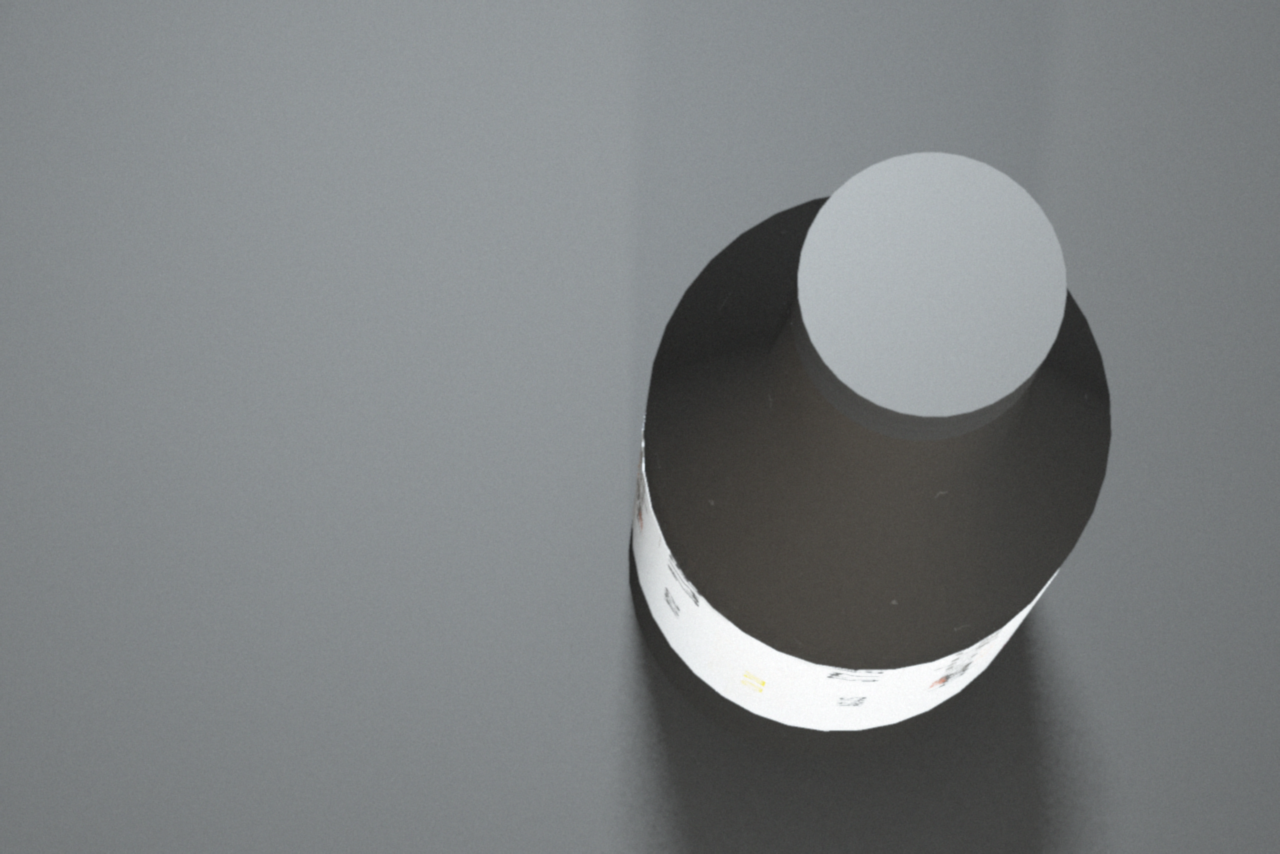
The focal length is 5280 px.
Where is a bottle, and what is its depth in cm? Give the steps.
Position in the image: (864, 456)
Opposite edges: (644, 421), (1101, 486)
Span in pixels = sqrt((1101 - 644)^2 + (486 - 421)^2) = 462 px
Actual span: about 5.9 cm
Distance from the camera = focal length * actual span / span in pixels = 5280 * 5.9 / 462 = 67.4 cm
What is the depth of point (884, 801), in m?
0.810
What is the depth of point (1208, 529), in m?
0.817
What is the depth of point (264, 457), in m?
0.816
